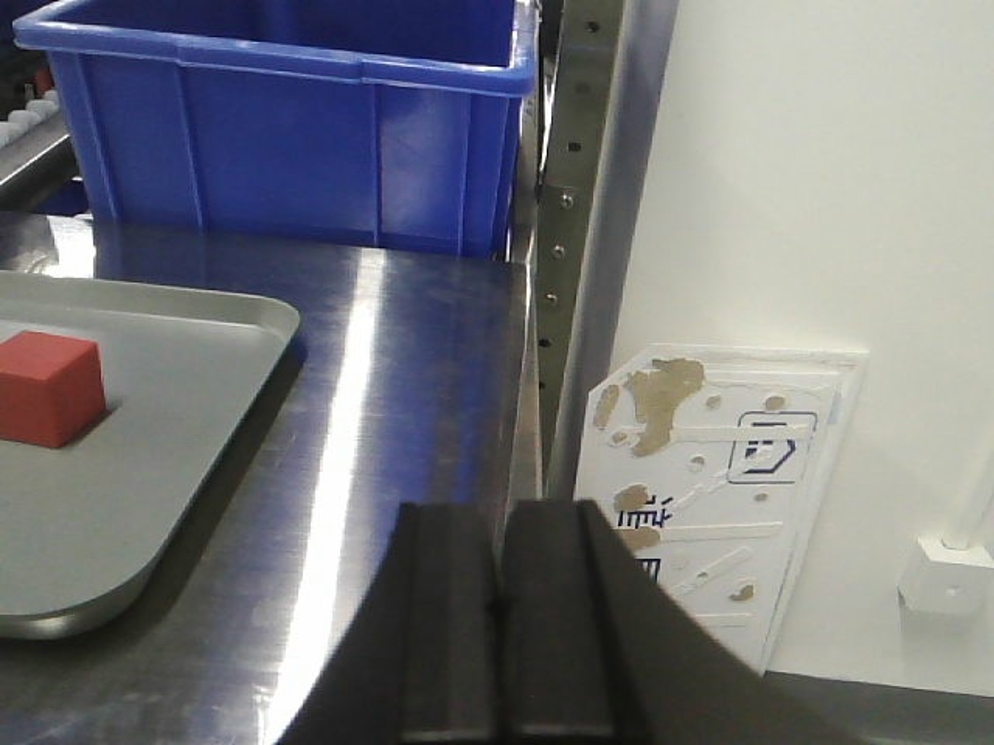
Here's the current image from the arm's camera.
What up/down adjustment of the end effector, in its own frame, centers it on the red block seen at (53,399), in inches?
2.6 in down

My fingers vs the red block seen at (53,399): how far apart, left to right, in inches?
7.1 in left

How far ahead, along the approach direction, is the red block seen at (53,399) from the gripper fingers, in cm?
roughly 19.2 cm

